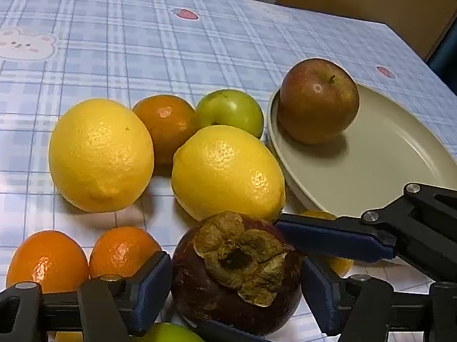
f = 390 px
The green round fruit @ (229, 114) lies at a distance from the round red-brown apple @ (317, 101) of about 6.8cm.
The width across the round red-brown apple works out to 6.5cm.
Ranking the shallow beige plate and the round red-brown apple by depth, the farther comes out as the shallow beige plate.
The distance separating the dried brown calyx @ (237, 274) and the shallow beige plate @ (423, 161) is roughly 26.4cm.
